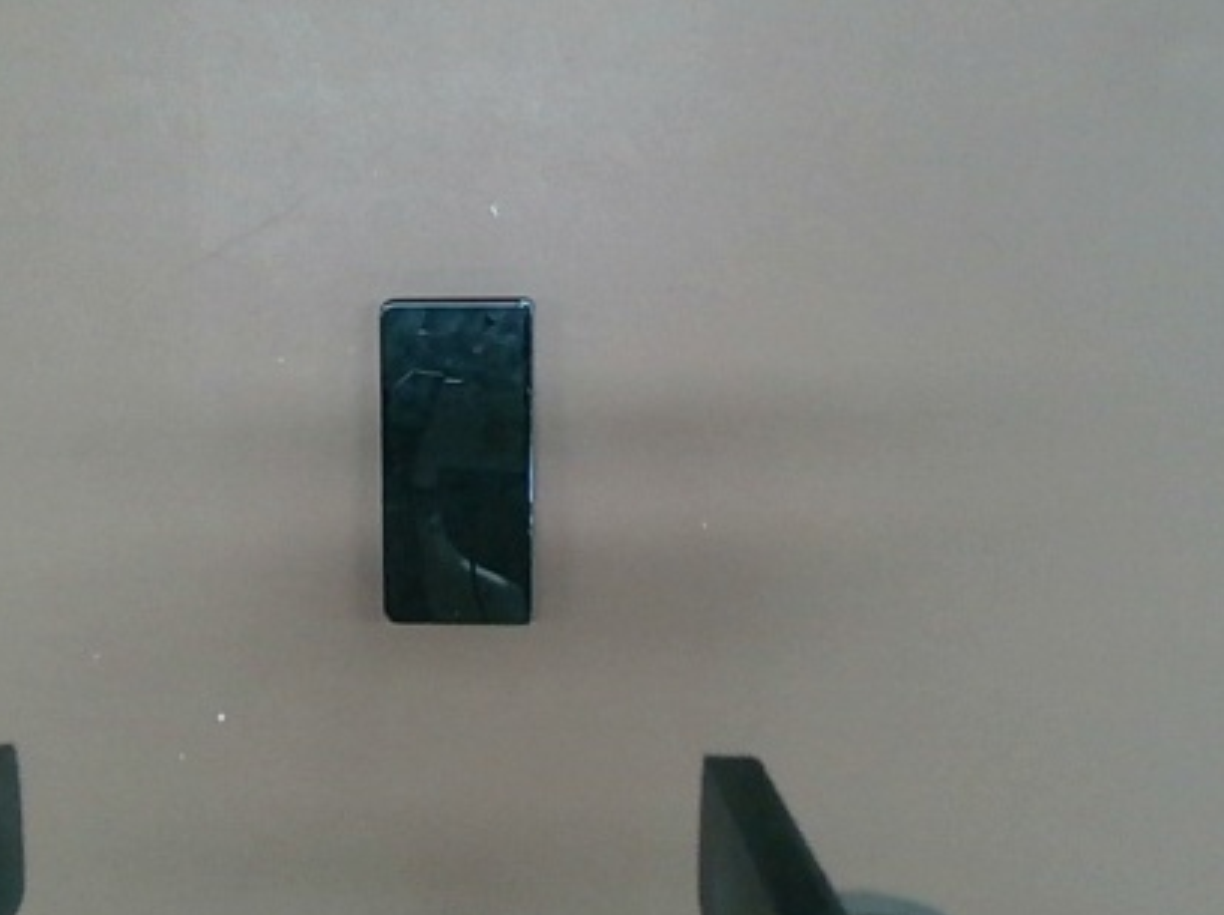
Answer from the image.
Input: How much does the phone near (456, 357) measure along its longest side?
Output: Around 15.5 cm
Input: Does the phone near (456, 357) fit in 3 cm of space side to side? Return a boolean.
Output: False
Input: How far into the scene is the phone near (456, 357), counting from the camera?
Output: Around 54.4 cm
